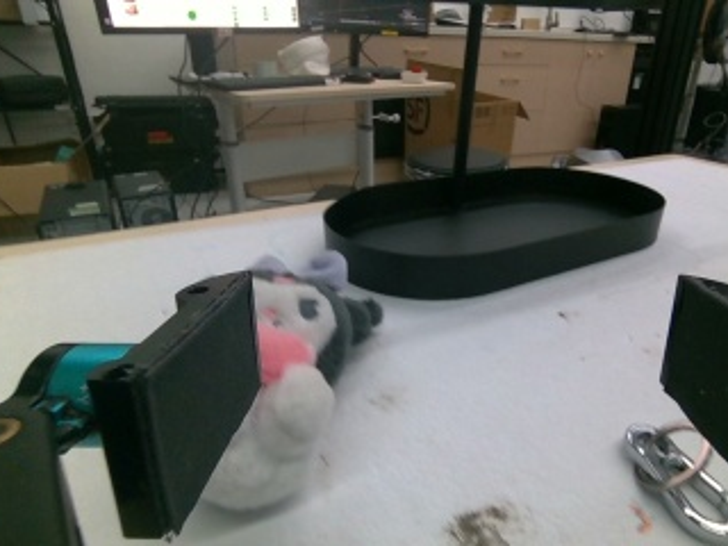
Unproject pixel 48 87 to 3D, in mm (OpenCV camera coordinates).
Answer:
(-1426, -846, 2387)

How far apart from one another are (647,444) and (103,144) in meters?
2.755

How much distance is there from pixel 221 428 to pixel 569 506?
0.444 feet

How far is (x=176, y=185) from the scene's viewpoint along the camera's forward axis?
2674 mm

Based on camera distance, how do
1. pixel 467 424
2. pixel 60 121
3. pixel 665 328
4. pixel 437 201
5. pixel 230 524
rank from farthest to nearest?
pixel 60 121 > pixel 437 201 > pixel 665 328 > pixel 467 424 > pixel 230 524

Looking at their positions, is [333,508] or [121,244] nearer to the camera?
[333,508]

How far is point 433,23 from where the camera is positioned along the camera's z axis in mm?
2535

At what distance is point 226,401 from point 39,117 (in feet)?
9.778

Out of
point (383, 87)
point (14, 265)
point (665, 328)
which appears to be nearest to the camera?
point (665, 328)

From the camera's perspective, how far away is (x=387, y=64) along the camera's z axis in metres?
2.440

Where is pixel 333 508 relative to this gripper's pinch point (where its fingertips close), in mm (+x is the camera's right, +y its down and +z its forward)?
(-31, 73, 58)

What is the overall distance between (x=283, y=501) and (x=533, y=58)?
121.75 inches

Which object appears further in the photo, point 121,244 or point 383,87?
point 383,87

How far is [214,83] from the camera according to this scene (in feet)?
4.775

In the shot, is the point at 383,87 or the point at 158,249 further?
the point at 383,87

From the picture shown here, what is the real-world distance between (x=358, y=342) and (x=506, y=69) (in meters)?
2.861

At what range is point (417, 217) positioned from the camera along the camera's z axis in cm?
43.1

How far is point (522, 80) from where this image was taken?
9.199ft

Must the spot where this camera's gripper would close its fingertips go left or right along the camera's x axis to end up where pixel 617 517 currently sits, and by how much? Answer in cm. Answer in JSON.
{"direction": "right", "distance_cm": 6.5}

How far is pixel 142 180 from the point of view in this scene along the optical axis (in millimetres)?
1695

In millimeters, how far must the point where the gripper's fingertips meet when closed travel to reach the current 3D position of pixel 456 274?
184

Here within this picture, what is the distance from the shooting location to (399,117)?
2.577 metres

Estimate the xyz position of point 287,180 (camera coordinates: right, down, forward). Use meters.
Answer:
(-0.377, -0.467, 2.551)

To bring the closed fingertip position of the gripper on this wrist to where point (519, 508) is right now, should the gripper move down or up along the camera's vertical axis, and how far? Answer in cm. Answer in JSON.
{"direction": "down", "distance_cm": 7.4}

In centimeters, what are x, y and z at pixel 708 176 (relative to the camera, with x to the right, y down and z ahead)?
(42.7, -12.0, 56.9)

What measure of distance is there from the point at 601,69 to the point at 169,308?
3.438m

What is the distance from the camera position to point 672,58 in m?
1.372
